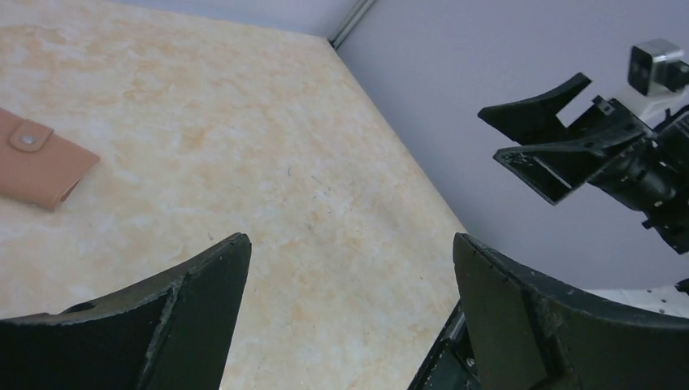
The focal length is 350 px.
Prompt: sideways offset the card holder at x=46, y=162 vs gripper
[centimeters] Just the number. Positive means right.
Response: -28.0

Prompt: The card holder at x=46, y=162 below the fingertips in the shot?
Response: no

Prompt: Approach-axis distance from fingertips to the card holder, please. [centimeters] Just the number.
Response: 14.7

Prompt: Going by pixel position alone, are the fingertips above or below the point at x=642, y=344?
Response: above

